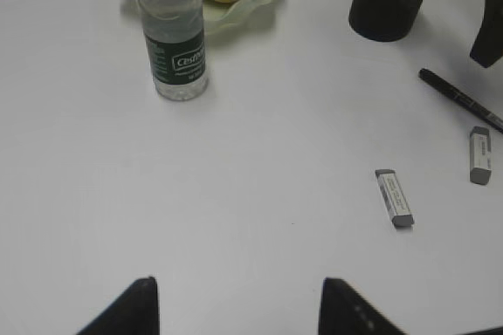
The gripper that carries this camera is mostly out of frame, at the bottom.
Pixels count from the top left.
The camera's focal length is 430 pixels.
[INFO] fingertip move to the bottle at [173, 22]: 5.5 centimeters left / 8.1 centimeters up / 31.8 centimeters forward
[INFO] the grey-white eraser at [479, 137] distance from lens: 43.0 centimeters
[INFO] sideways move to the grey-white eraser at [479, 137]: 24.4 centimeters right
